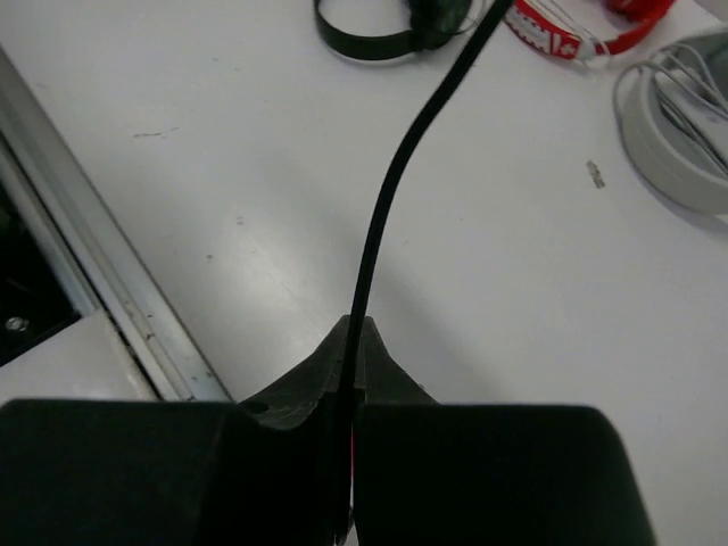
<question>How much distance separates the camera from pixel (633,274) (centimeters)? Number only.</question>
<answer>39.1</answer>
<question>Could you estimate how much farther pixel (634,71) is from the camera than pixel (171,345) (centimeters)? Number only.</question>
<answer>15.2</answer>
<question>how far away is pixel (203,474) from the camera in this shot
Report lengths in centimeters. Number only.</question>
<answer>3.0</answer>
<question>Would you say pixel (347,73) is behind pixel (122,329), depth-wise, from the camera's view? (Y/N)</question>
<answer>Y</answer>
